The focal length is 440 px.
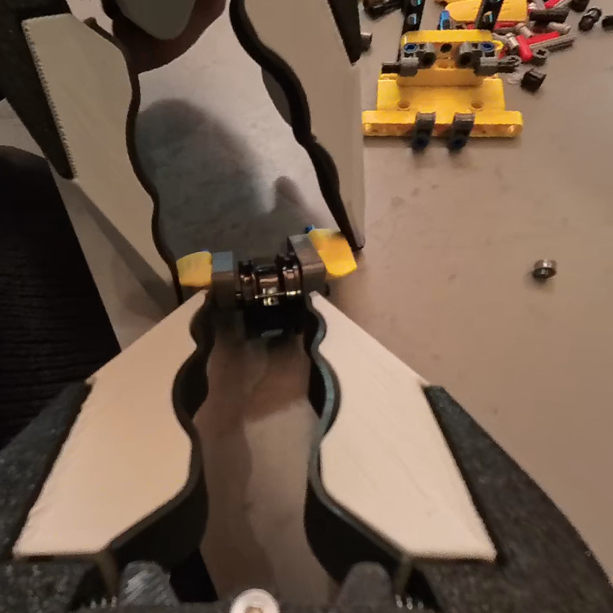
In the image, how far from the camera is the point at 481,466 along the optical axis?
0.254 ft

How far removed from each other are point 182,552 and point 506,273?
0.159m

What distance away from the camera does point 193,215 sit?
0.198 metres

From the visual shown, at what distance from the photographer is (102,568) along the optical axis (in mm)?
56

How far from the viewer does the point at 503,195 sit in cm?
20.0

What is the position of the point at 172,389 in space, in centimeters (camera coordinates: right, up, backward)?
(-2.9, -1.8, -8.9)

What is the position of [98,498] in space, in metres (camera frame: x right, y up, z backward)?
(-0.034, -0.031, -0.064)

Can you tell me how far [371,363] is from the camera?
0.335 feet

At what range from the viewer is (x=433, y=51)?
0.687ft

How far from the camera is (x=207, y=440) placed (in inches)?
5.91

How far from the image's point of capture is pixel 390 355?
0.346 ft

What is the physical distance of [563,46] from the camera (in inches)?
9.59

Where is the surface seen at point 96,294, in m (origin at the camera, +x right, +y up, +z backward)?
(-0.094, 0.004, -0.185)
